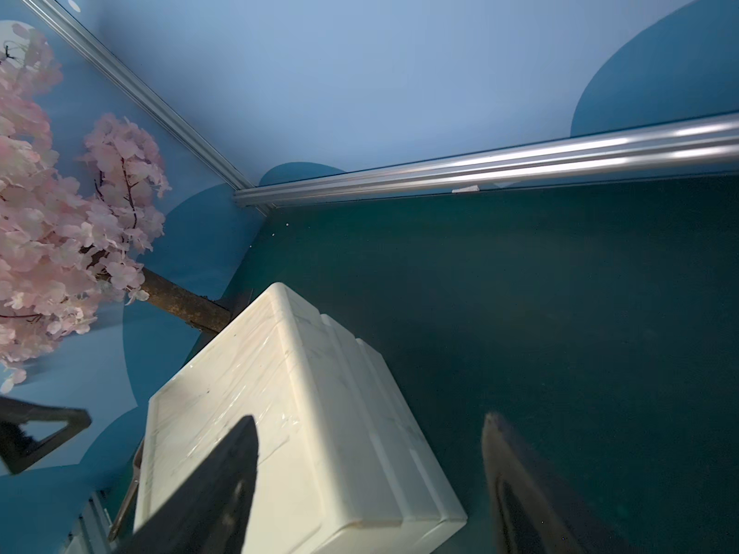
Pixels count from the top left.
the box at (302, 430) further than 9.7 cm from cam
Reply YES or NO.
YES
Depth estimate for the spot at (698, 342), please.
30.2 cm
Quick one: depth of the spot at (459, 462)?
35.8 cm
